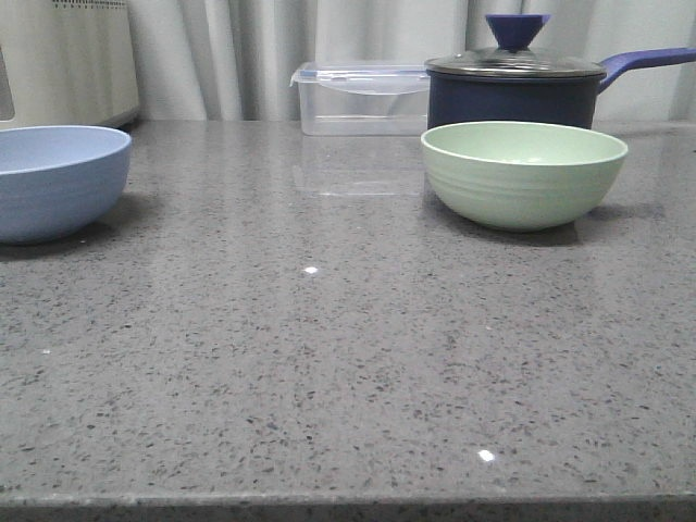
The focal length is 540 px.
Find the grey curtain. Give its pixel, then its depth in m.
(168, 59), 0.716 m
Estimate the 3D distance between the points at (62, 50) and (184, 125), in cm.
24.3
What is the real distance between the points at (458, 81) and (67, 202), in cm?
34.2
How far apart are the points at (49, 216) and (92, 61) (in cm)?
31.9
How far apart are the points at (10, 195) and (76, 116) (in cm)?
27.2
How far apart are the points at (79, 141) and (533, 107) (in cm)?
37.7
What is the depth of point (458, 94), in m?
0.49
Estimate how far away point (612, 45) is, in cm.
76.2
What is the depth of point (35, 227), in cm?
31.6
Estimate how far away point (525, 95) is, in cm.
46.8
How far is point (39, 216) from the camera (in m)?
0.31
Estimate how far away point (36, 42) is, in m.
0.48
